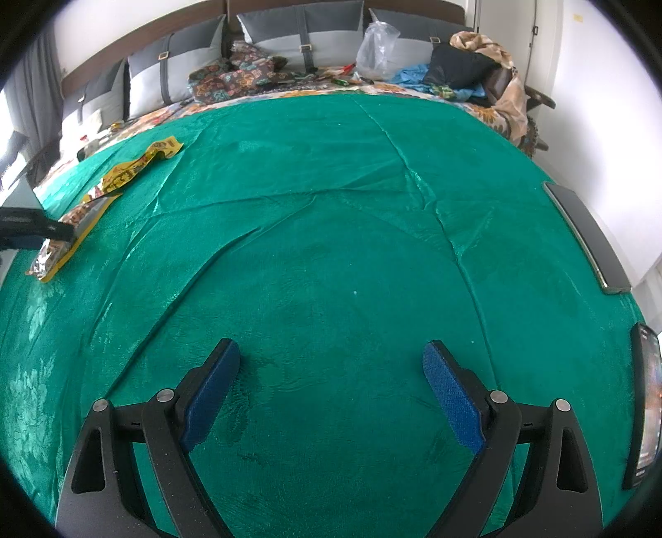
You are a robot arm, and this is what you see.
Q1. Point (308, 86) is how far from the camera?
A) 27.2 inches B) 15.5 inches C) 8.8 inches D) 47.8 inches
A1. A

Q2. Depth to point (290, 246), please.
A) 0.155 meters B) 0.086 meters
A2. A

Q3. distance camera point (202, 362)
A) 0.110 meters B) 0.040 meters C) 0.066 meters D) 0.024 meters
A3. A

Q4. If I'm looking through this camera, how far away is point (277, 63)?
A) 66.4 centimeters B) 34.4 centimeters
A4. A

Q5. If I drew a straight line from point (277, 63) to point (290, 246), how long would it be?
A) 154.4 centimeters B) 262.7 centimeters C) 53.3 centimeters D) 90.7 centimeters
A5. D

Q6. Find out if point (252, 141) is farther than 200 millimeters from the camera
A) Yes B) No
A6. A

